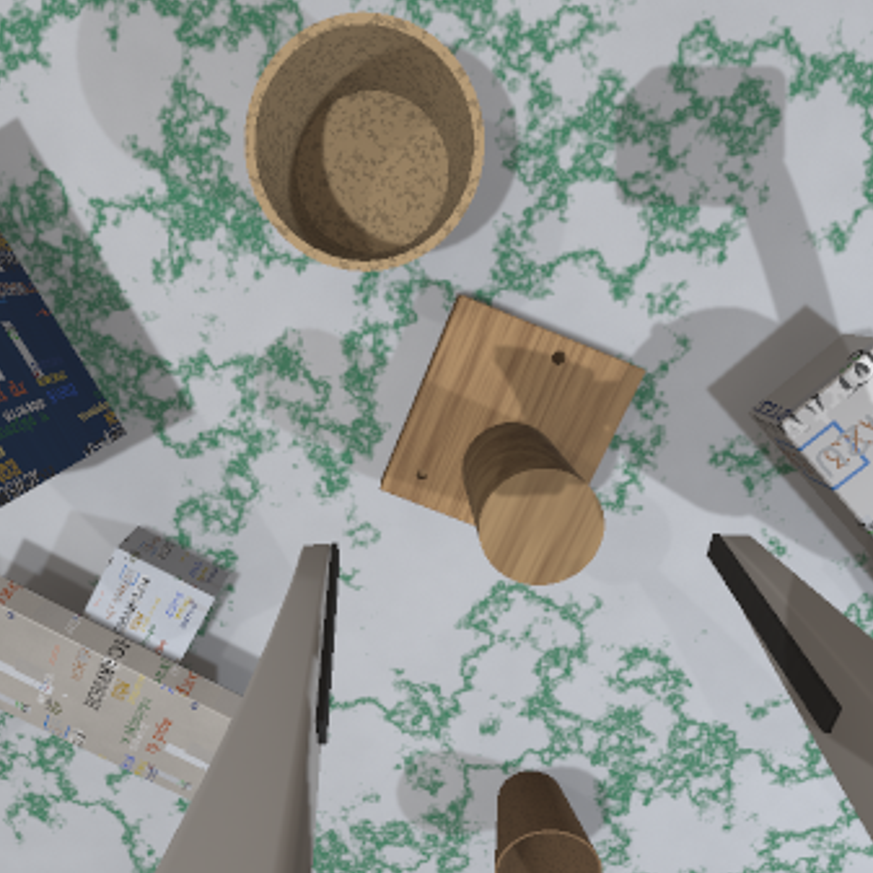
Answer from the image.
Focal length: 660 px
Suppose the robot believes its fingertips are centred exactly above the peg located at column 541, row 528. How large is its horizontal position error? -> 4 cm.
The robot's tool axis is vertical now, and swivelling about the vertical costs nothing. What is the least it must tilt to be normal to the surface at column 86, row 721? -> 21 deg.
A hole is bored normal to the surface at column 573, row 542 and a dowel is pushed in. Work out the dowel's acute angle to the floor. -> 90 deg.
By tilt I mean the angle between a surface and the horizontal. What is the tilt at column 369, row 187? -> 0 deg.
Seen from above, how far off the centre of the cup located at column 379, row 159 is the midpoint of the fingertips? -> 9 cm.
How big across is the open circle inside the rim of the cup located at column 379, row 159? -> 7 cm.
